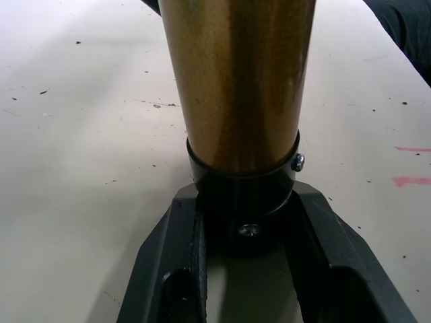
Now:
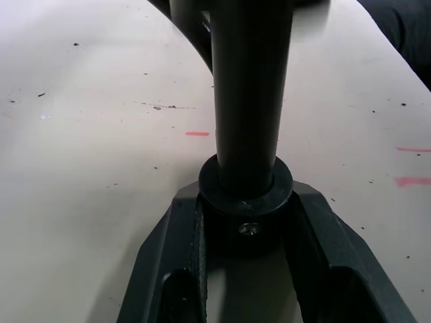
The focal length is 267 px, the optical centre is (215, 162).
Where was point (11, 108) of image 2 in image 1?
[14, 105]
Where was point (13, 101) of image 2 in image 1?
[15, 99]
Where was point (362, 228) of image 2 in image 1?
[359, 227]
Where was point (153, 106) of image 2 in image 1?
[152, 104]
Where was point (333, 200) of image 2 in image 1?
[330, 199]
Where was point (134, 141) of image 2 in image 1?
[133, 139]
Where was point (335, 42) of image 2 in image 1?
[336, 39]
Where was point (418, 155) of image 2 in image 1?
[417, 154]
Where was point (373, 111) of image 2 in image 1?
[373, 110]
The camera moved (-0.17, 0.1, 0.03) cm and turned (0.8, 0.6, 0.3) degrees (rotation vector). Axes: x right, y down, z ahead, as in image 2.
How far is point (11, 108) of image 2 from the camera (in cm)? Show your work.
Match in image 1: (14, 105)
Lens distortion: small
Corrected for the turn = (14, 105) rotated by (-0.8, -0.6, -0.3) degrees = (10, 110)
Disparity in y = 110 − 108 = 2 px, too small to triangulate
Depth ≈ 14.2 cm
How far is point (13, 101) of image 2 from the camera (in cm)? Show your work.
Match in image 1: (15, 99)
Lens distortion: too large to triangulate
Depth ≈ 14.6 cm
